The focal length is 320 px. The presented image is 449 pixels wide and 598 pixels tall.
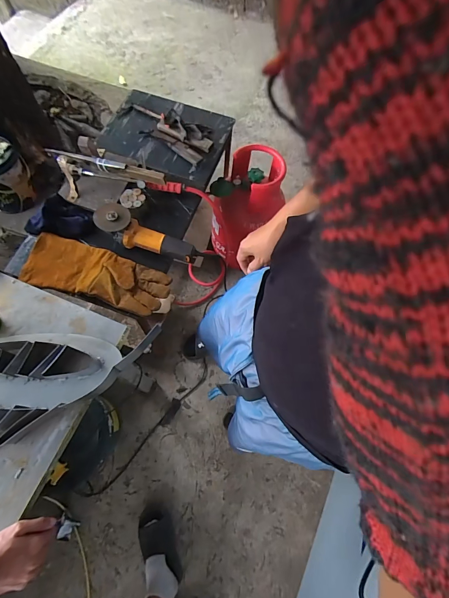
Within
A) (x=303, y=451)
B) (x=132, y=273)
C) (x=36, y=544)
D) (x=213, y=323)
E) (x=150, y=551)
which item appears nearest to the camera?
(x=303, y=451)

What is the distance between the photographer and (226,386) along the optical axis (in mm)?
518

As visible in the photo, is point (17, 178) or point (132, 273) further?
point (17, 178)

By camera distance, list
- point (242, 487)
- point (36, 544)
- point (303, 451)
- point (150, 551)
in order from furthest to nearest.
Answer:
point (242, 487) > point (150, 551) > point (36, 544) > point (303, 451)

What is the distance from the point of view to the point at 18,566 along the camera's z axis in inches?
19.90

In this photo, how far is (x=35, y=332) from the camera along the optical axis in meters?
0.657

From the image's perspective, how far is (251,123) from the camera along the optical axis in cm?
199.0

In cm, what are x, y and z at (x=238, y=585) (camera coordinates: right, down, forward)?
(4.9, 101.6, 112.3)

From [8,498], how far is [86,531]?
2.651 ft

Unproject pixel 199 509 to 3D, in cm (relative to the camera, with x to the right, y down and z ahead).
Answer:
(-9.5, 79.5, 120.0)

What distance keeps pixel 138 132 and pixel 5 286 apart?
712mm

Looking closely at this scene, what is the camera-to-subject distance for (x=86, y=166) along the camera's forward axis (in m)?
0.961

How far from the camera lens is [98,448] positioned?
100.1 cm

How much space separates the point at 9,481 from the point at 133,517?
796 millimetres

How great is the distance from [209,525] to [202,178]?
1251 millimetres

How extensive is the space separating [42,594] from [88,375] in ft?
3.429

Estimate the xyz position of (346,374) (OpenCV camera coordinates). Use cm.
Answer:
(3.5, 2.2, 9.2)

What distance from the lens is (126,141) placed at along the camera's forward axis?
1.086 m

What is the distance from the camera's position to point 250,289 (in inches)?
22.41

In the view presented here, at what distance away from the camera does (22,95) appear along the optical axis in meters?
1.420

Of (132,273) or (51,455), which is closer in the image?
(51,455)

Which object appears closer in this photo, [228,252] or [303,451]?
[303,451]

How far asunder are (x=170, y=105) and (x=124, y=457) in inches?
53.54
